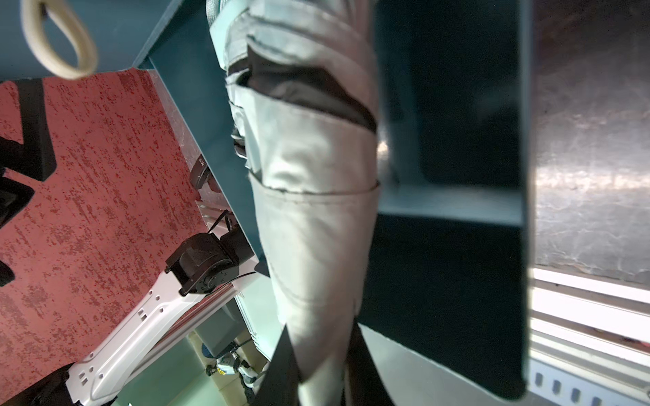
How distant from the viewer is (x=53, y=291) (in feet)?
1.551

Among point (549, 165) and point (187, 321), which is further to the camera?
point (187, 321)

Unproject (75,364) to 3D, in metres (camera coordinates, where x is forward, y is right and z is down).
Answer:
(0.336, -0.372, 0.224)

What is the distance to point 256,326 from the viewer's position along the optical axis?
76.3 centimetres

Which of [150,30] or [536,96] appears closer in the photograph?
[150,30]

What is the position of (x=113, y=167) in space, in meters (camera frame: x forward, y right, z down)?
(0.527, -0.500, -0.079)

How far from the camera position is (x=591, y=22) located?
0.387 feet

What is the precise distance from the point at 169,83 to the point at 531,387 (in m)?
0.383

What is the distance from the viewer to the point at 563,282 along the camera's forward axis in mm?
173

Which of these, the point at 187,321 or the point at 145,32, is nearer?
the point at 145,32

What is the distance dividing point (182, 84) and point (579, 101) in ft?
0.799

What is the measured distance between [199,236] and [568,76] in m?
0.443

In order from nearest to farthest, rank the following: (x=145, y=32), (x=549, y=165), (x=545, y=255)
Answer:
(x=145, y=32) → (x=549, y=165) → (x=545, y=255)

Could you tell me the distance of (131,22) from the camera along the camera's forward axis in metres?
0.095

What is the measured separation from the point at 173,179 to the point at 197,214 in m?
0.112

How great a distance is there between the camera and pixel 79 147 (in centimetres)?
48.3

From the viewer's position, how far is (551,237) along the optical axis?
0.165 m

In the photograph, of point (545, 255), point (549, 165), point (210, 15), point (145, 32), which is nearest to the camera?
point (145, 32)

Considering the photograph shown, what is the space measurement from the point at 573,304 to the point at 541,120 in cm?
13.1

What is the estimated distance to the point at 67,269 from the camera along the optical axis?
48.5cm

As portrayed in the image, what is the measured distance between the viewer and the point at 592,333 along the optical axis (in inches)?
6.82

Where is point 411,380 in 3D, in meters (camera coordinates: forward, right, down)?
(0.332, 0.123, 0.235)

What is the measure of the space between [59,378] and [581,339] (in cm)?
61.0
